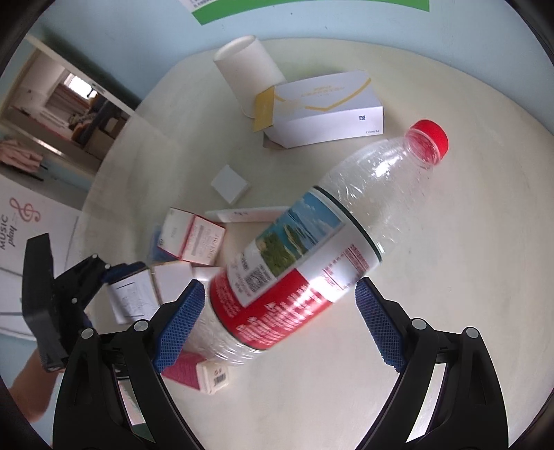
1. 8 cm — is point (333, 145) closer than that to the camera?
nope
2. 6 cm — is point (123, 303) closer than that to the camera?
nope
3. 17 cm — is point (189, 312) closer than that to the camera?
yep
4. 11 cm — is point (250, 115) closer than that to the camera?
nope
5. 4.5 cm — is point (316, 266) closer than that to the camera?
nope
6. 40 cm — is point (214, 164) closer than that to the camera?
yep
